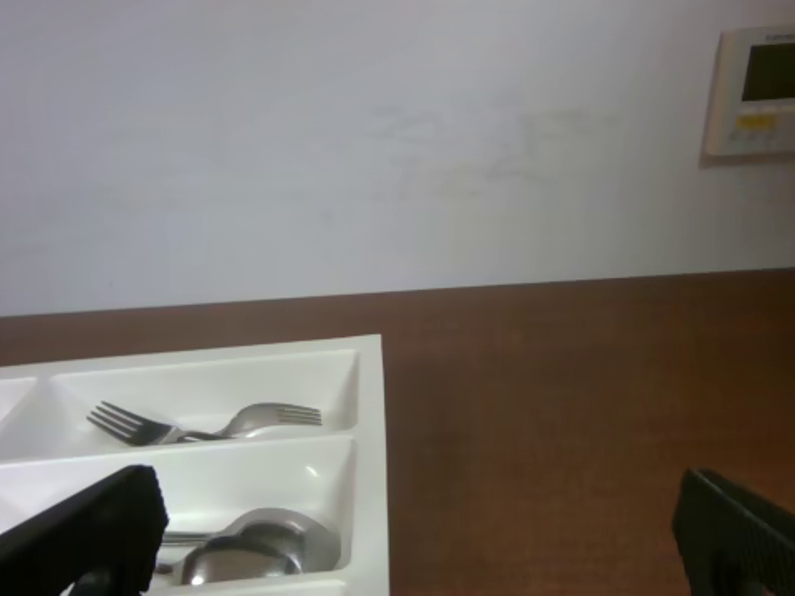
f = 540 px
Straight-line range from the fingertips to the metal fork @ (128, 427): 0.386 meters.
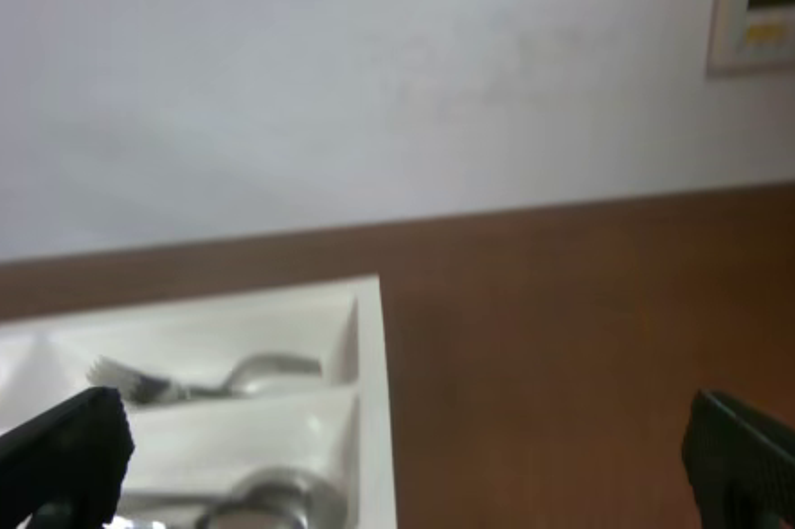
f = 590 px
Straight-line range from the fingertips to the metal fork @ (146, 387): 0.389 meters.
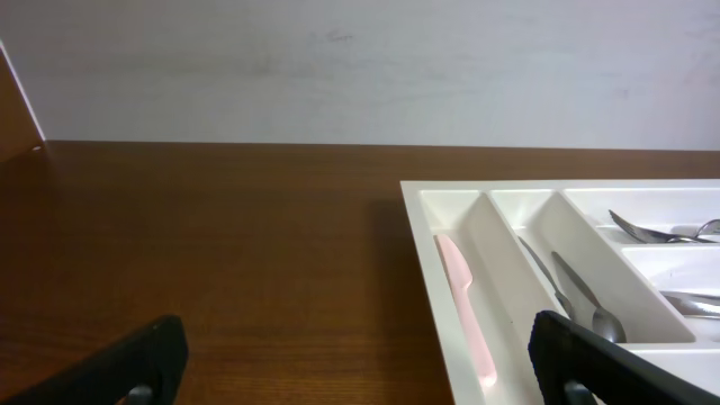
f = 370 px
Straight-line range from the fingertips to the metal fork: 0.426 meters.
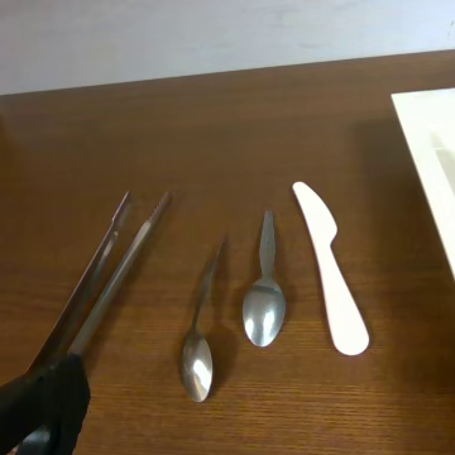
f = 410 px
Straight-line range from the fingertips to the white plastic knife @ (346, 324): 0.176 meters.
